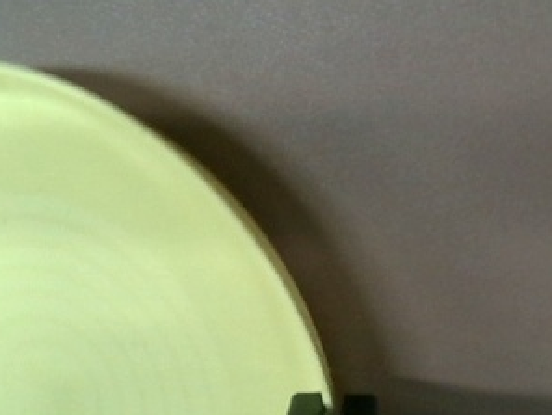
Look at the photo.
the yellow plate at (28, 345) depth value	201 mm
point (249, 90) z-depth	163 mm
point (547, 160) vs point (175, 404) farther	point (175, 404)
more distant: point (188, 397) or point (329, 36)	point (188, 397)
